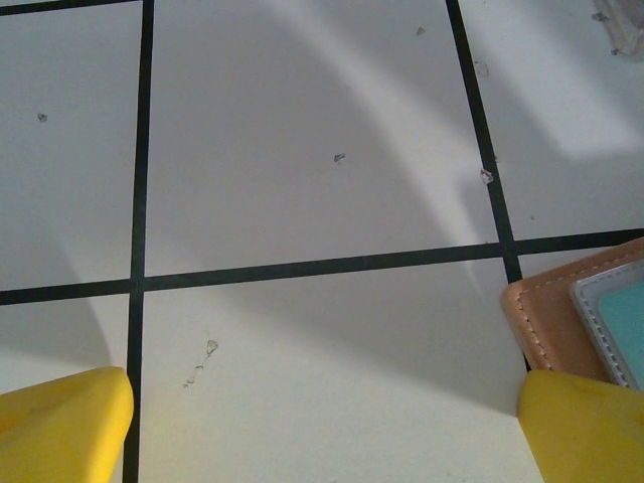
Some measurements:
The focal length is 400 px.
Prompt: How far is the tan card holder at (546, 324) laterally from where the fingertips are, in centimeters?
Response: 5.4 to the right

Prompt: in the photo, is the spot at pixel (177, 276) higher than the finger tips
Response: yes

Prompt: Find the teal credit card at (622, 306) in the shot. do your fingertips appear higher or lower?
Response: lower

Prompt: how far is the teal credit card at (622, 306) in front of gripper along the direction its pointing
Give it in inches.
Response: 0.3

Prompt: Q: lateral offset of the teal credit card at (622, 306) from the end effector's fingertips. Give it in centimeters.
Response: 6.9 to the right

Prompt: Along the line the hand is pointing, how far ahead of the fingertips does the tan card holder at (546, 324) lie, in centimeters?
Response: 1.0

